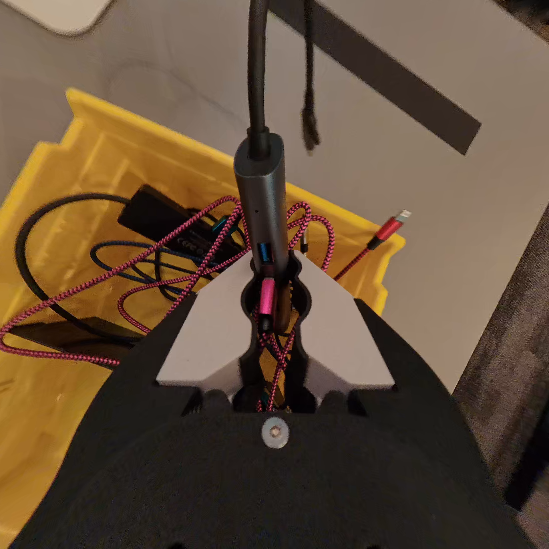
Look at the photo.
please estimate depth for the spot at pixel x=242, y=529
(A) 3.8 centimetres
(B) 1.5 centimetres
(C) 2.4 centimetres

A

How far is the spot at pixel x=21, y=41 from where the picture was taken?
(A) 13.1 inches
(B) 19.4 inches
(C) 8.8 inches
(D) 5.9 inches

C

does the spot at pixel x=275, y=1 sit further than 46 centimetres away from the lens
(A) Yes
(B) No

B

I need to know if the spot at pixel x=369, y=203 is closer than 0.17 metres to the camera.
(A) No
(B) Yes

A

